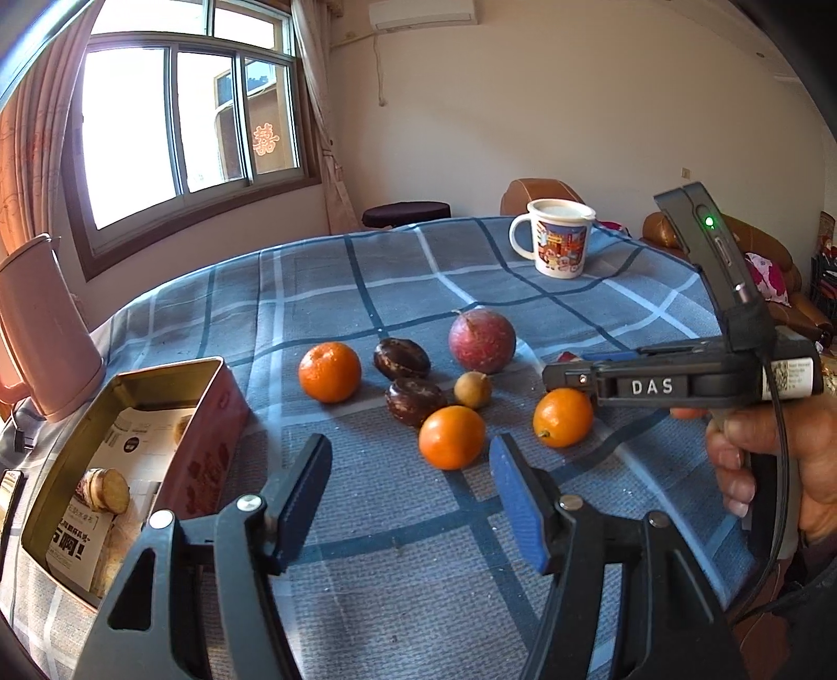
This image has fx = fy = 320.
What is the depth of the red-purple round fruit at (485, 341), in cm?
23.9
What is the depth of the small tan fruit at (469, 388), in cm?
21.9
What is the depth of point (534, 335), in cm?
28.0
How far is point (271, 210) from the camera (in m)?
1.603
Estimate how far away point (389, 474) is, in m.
0.175
